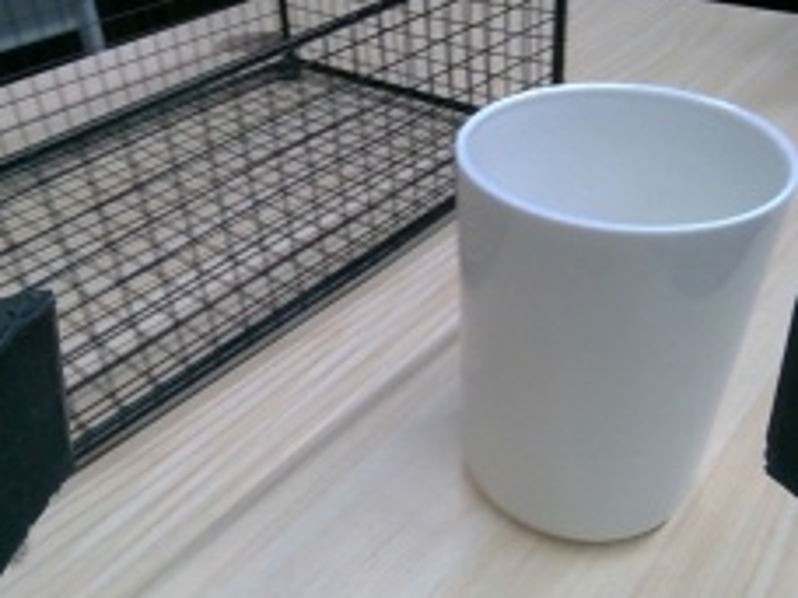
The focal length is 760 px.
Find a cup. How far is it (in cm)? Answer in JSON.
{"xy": [621, 305], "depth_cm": 14.9}
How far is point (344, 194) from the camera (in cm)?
35.7
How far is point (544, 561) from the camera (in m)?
0.20
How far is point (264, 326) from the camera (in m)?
0.27
